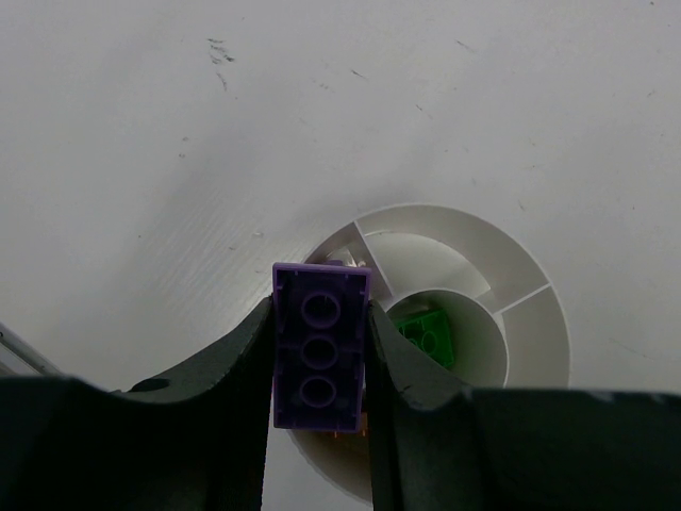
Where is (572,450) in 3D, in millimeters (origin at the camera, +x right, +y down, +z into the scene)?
(18, 14, 31)

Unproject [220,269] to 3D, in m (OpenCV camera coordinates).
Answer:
(-0.084, 0.008, 0.295)

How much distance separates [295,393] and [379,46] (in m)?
0.28

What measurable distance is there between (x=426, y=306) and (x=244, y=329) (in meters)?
0.14

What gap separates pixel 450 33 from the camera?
0.32 m

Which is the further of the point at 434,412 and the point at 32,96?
the point at 32,96

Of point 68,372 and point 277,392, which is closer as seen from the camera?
point 277,392

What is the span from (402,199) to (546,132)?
12.5 cm

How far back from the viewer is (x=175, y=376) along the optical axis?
81 millimetres

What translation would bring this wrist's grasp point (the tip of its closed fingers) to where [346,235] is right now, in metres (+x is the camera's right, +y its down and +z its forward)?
(0.010, -0.029, 0.063)

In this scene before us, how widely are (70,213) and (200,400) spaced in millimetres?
289

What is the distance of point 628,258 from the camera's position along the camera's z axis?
30.9cm

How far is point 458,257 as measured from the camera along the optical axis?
0.28 metres

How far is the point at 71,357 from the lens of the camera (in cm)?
28.4

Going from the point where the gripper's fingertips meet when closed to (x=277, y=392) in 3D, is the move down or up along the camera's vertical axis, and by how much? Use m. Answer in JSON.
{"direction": "down", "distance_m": 0.027}

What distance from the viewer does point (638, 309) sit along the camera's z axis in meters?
0.30

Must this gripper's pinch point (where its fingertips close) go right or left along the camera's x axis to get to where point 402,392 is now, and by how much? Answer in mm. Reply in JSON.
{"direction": "right", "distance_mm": 17}

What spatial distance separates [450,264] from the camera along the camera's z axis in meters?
0.28

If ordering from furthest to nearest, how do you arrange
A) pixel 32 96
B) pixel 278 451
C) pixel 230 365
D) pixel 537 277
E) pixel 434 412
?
pixel 32 96, pixel 278 451, pixel 537 277, pixel 230 365, pixel 434 412

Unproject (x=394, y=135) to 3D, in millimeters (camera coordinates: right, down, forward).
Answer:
(41, -92, 311)

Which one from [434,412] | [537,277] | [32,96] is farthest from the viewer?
[32,96]

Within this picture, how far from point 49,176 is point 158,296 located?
0.12 metres

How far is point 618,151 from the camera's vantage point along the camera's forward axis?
1.043 ft

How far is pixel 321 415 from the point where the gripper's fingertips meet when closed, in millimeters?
37

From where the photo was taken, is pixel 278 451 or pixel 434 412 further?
pixel 278 451

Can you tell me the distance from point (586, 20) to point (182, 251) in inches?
14.25

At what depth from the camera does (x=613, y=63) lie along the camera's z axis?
1.069 feet
